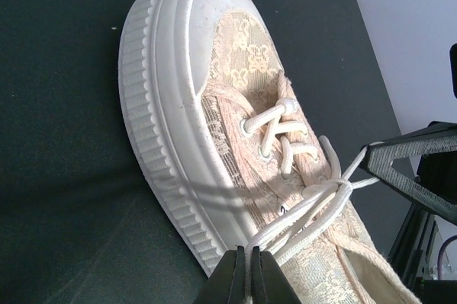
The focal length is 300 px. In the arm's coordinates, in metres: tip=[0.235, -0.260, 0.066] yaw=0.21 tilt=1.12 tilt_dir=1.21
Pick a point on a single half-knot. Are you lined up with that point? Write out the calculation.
Single half-knot: at (341, 184)
Where the gripper would land if lowered vertically: (144, 273)
Offset right in the picture ≈ 0.053 m
Offset up in the picture ≈ 0.040 m
Picture right, in the arm's axes = (cos(yaw), sin(yaw)) = (cos(0.21), sin(0.21)) = (0.978, 0.208)
Picture up, in the arm's axes = (-sin(yaw), cos(yaw)) = (-0.208, 0.978)
Move = offset right · picture right + offset up · picture up = 0.053 · (0.978, 0.208) + 0.040 · (-0.208, 0.978) = (0.044, 0.050) m
Goal = tip + move = (0.235, -0.260) + (0.044, 0.050) = (0.279, -0.210) m
Length of the move = √(0.044² + 0.050²) = 0.067 m
Lined up (within 0.02 m)? 0.067 ≥ 0.02, so no
